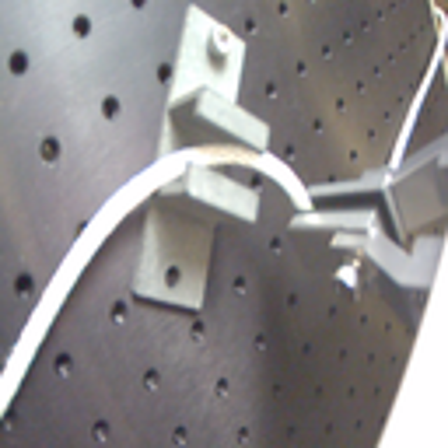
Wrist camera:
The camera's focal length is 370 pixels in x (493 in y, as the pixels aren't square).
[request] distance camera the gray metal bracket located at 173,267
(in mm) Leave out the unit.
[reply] 141
